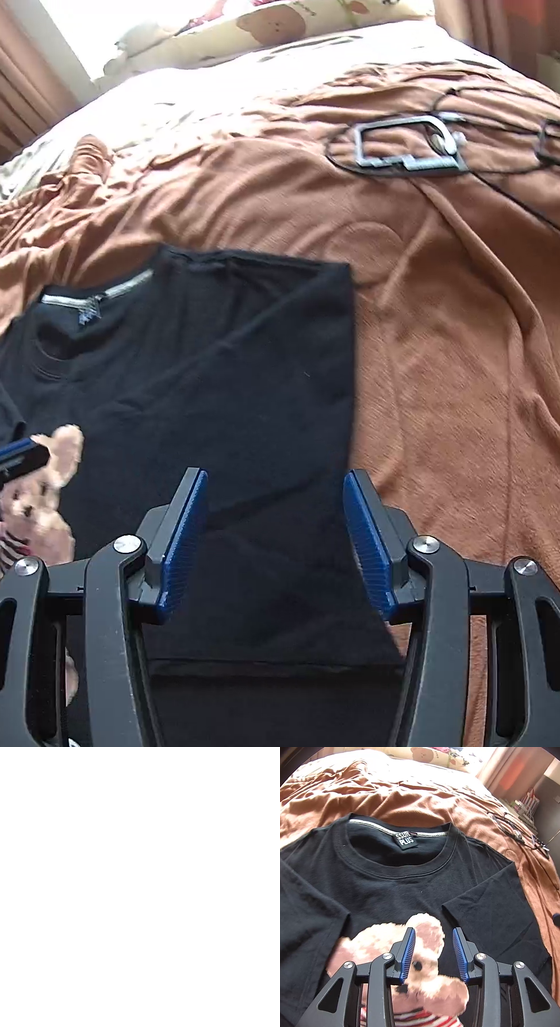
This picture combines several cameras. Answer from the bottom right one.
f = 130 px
Distance of the black T-shirt near (393, 887) from the lens, in cm?
15.4
Compute the depth of the spot at pixel (529, 816) in camera coordinates. In cm, please.
85.0
what depth is the spot at pixel (429, 829) at
In cm, please.
21.3
The spot at pixel (441, 946) or the spot at pixel (512, 840): which one is nearer the camera?
spot at pixel (441, 946)
The spot at pixel (367, 874) or the spot at pixel (376, 932): which one is farther away from the camera?
spot at pixel (367, 874)
What is the distance between the black T-shirt near (393, 887) and the spot at pixel (441, 946), measured point to point, in cm?
8.6
